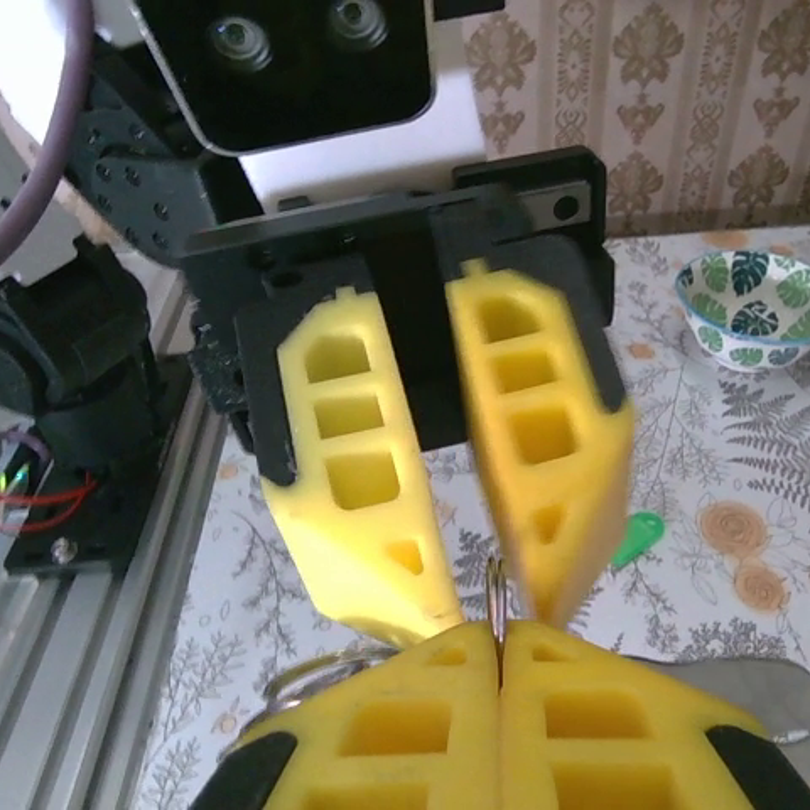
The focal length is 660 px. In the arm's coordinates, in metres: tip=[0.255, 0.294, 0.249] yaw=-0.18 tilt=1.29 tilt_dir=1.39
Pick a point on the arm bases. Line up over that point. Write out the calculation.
Arm bases: pixel (61, 397)
Going straight down, the gripper lands: below the picture
Offset right in the picture ≈ -0.237 m
Offset up in the picture ≈ 0.229 m
Picture right, in the arm's axes = (cos(yaw), sin(yaw)) = (cos(-0.18), sin(-0.18)) = (0.984, -0.179)
Picture up, in the arm's axes = (-sin(yaw), cos(yaw)) = (0.179, 0.984)
Move = offset right × picture right + offset up × picture up = -0.237 × (0.984, -0.179) + 0.229 × (0.179, 0.984) = (-0.192, 0.268) m
New position = tip + move = (0.255, 0.294) + (-0.192, 0.268) = (0.063, 0.562) m
Length of the move = √((-0.192)² + 0.268²) = 0.330 m
Lined up to begin with (within 0.02 m)? 0.330 ≥ 0.02, so no
